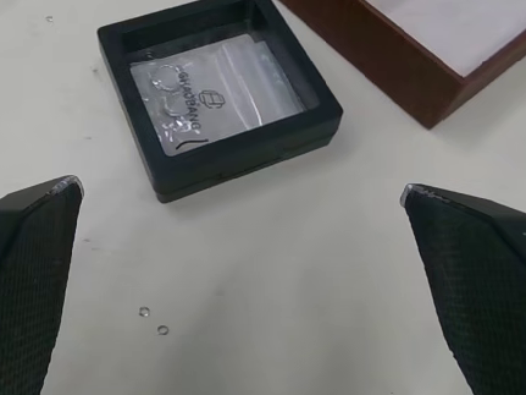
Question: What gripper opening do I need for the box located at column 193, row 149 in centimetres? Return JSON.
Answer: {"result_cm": 6.8}

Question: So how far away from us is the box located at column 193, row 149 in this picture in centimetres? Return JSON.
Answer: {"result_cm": 15.2}

